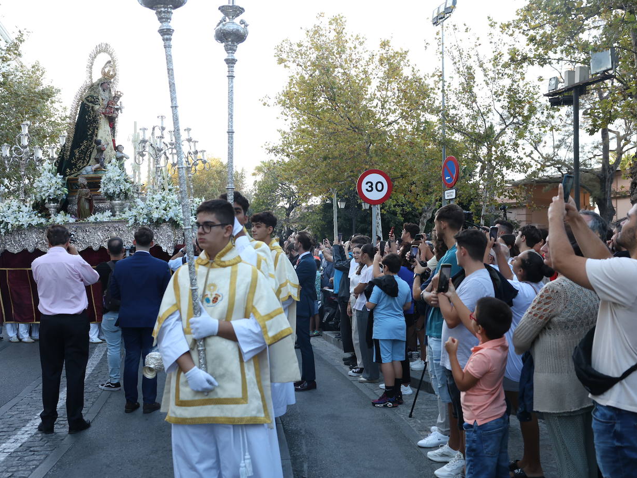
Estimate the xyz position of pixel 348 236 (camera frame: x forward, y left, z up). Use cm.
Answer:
(4297, -203, 20)

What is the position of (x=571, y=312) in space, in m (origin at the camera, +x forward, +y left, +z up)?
(3.78, -1.53, -0.45)

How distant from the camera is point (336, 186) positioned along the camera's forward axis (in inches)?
1187

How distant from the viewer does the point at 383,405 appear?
22.9 ft

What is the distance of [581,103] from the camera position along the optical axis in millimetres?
22553

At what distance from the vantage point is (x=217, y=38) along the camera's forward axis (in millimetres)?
5038

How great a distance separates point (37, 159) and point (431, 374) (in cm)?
1269

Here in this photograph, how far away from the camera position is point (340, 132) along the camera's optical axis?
2711 cm

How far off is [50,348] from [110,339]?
6.49ft

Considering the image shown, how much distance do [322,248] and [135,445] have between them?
24.6 feet

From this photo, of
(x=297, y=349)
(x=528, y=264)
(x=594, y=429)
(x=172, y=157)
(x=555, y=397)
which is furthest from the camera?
(x=172, y=157)

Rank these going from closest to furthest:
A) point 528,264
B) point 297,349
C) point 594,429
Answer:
point 594,429
point 528,264
point 297,349

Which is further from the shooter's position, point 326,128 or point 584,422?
point 326,128

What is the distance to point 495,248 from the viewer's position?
17.2ft

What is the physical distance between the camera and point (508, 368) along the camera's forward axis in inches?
196

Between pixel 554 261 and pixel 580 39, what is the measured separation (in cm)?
1277

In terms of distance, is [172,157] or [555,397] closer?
[555,397]

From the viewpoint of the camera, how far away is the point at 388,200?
110 ft

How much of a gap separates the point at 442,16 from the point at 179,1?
60.1 feet

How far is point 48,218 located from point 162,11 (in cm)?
1174

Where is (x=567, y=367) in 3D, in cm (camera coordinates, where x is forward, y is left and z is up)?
(380, -152, -78)

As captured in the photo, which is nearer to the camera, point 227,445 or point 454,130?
point 227,445

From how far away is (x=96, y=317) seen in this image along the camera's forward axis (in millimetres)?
12116
